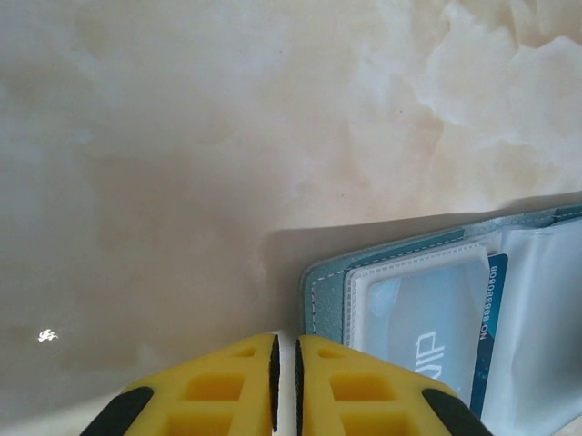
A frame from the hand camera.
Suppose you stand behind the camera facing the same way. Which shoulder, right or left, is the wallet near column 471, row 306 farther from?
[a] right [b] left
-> b
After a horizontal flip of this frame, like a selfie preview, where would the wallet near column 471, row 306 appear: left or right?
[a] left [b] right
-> a
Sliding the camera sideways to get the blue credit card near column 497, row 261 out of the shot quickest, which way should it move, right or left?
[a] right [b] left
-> b
